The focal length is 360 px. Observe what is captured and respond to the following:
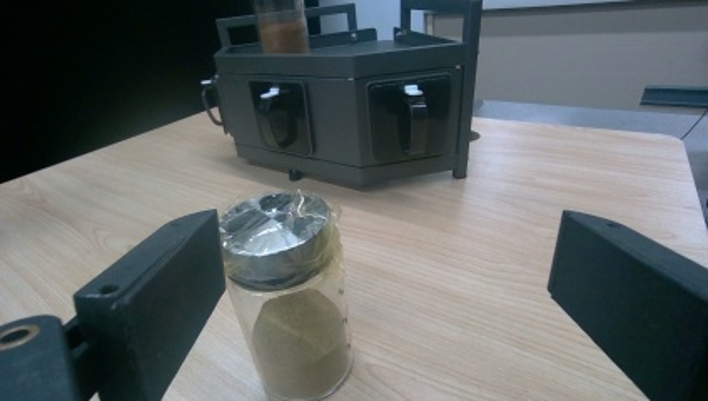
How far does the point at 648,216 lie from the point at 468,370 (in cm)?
23.7

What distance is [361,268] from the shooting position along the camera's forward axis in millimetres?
285

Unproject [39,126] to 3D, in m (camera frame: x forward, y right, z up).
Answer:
(0.685, -0.597, 0.141)

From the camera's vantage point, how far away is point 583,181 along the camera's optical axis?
0.374m

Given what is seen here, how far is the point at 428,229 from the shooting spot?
32.2 centimetres

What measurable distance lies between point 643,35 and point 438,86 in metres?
1.436

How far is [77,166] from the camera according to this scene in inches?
21.49

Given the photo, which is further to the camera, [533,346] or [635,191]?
[635,191]

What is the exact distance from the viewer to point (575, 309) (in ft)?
0.291

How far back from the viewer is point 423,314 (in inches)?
9.39

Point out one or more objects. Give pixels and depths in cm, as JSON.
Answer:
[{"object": "jar", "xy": [289, 303], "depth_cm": 15.6}]

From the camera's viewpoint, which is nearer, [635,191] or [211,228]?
[211,228]

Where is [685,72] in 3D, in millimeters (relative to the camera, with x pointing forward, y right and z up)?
(1284, 1180, 454)

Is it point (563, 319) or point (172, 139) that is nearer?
point (563, 319)

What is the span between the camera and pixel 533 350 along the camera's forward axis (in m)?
0.209

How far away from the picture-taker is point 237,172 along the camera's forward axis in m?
0.469

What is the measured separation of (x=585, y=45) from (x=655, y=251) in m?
1.674

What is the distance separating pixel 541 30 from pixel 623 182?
1341mm
